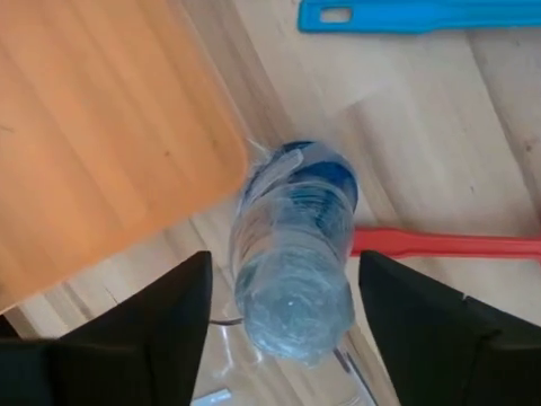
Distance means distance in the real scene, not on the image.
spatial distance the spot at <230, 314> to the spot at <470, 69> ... 229 mm
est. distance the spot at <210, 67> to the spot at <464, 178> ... 179 mm
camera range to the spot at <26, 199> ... 257 mm
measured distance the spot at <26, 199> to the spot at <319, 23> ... 235 mm
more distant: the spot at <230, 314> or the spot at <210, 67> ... the spot at <230, 314>
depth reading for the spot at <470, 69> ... 225 mm
